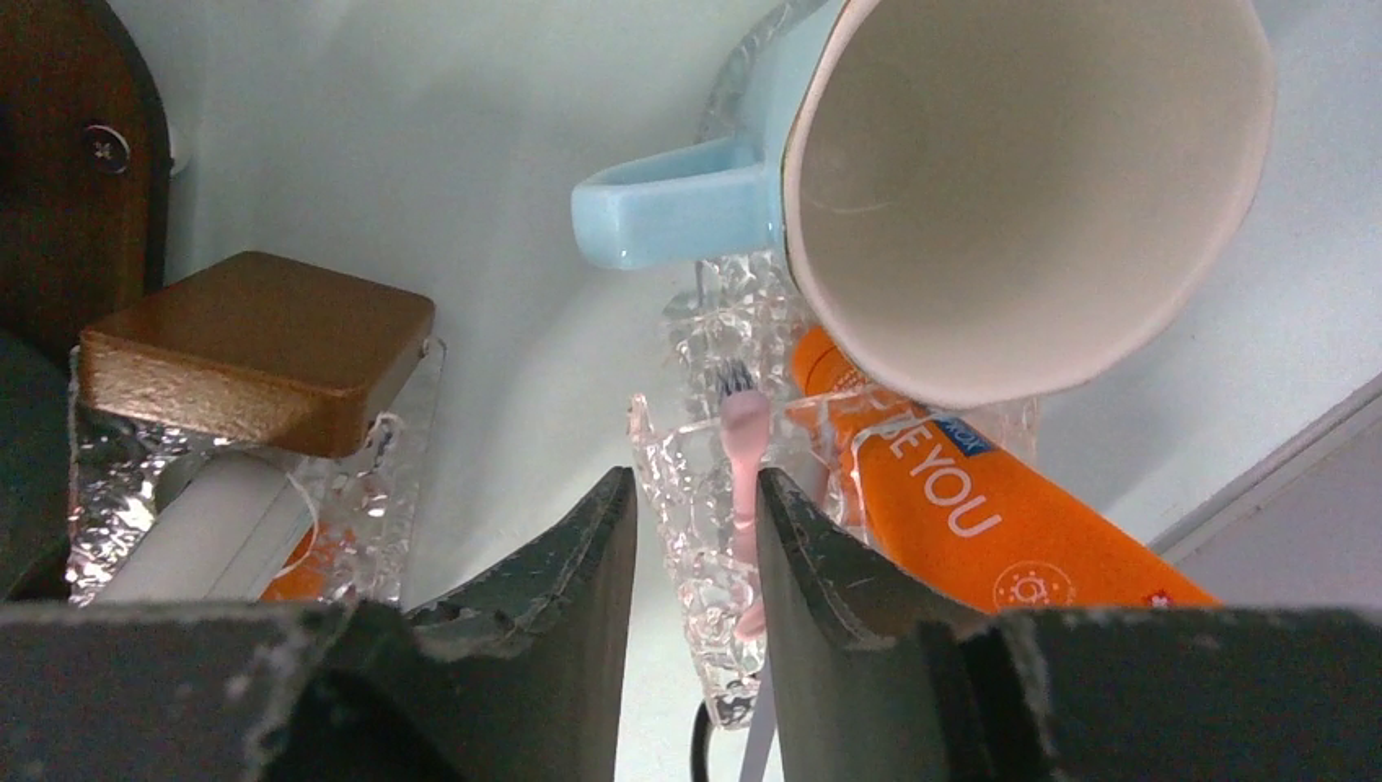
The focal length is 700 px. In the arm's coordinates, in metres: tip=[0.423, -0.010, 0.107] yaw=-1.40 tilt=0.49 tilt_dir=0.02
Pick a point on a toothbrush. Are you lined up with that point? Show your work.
Toothbrush: pixel (745, 408)
Spot straight below the gripper: (672, 331)
Error right in the picture ≈ 0.011 m
Error up in the picture ≈ 0.013 m (measured in the arm's xy plane; from this camera angle, the point appears below the landing spot)
Picture right, in the arm's axes = (cos(yaw), sin(yaw)) = (cos(-1.40), sin(-1.40)) = (0.170, -0.985)
Picture up, in the arm's axes = (-sin(yaw), cos(yaw)) = (0.985, 0.170)
Move = error right * picture right + error up * picture up = 0.011 * (0.170, -0.985) + 0.013 * (0.985, 0.170) = (0.015, -0.009) m
Target = tip + move = (0.423, -0.010) + (0.015, -0.009) = (0.438, -0.019) m
Distance to move = sqrt(0.015^2 + (-0.009)^2) = 0.017 m
Lined up (within 0.02 m)? 0.017 < 0.02, so yes
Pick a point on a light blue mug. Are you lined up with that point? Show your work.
Light blue mug: pixel (991, 158)
Spot straight below the gripper: (672, 331)
Error right in the picture ≈ 0.074 m
Error up in the picture ≈ 0.061 m
Picture right, in the arm's axes = (cos(yaw), sin(yaw)) = (cos(-1.40), sin(-1.40)) = (0.170, -0.985)
Picture up, in the arm's axes = (-sin(yaw), cos(yaw)) = (0.985, 0.170)
Move = error right * picture right + error up * picture up = 0.074 * (0.170, -0.985) + 0.061 * (0.985, 0.170) = (0.073, -0.063) m
Target = tip + move = (0.423, -0.010) + (0.073, -0.063) = (0.496, -0.073) m
Distance to move = sqrt(0.073^2 + (-0.063)^2) = 0.096 m
Lined up (within 0.02 m)? 0.096 >= 0.02, so no
